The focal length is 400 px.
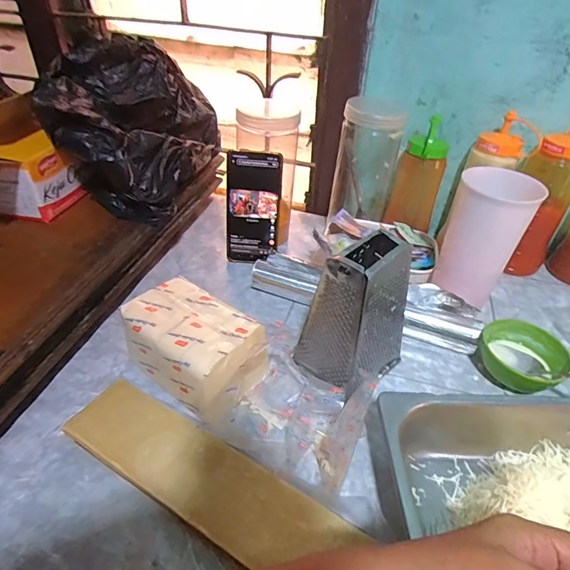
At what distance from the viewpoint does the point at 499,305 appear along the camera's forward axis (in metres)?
0.579

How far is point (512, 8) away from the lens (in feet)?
1.655

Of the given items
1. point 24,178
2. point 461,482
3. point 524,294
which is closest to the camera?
point 461,482

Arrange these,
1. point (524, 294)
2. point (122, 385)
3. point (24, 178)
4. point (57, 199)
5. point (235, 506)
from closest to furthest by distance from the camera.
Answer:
point (235, 506) → point (122, 385) → point (24, 178) → point (57, 199) → point (524, 294)

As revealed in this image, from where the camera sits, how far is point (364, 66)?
1.949 feet

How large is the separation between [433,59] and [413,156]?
0.432ft

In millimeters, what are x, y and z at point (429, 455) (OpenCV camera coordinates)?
(141, 167, 390)

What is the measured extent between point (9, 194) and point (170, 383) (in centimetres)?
34.9

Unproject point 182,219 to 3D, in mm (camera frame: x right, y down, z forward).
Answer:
(-168, -107, 657)

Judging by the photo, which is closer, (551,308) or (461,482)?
(461,482)

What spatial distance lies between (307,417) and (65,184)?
0.445m

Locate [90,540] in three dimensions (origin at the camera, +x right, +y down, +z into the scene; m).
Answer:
(-0.158, 0.208, 0.325)

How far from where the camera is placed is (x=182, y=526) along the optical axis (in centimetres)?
33.6

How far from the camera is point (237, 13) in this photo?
0.649 meters

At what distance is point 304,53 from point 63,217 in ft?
1.524

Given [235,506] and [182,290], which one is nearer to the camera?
[235,506]

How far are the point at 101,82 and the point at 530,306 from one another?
0.681 metres

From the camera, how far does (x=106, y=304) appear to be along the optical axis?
0.502 metres

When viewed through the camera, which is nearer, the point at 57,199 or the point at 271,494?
the point at 271,494

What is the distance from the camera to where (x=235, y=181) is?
0.585m

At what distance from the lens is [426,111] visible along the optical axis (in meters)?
0.605

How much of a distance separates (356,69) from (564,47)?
26.6 cm

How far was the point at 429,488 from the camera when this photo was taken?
1.222ft
